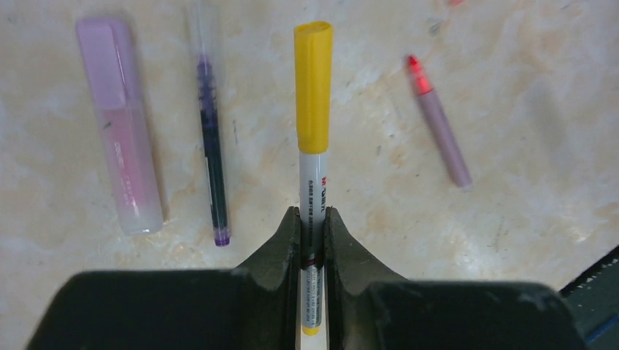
The displacement taking the pinkish-red pen at pixel (428, 100) to the pink cap at pixel (104, 36), expressed in the camera's left/right, up/down and forward/back, is 0.18 m left, 0.02 m up and 0.06 m back.
Distance to the camera of the yellow cap at pixel (312, 33), compared with the pink cap at pixel (104, 36): closer.
For the pink cap at pixel (104, 36) to get to the yellow cap at pixel (312, 33), it must be dragged across the image to the right.
